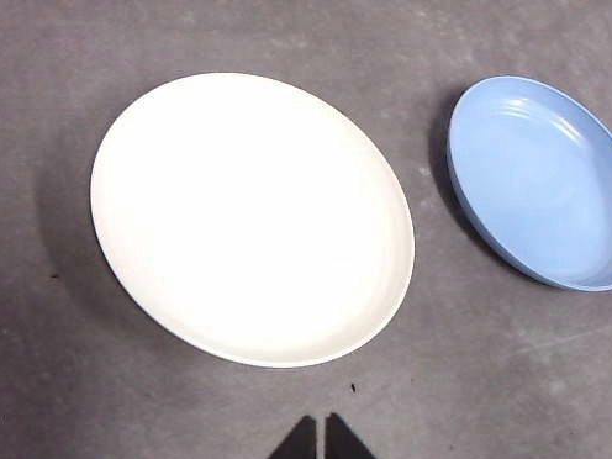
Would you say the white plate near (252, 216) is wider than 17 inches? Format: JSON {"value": false}
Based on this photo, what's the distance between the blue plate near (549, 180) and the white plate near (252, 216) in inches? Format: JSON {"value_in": 10.8}
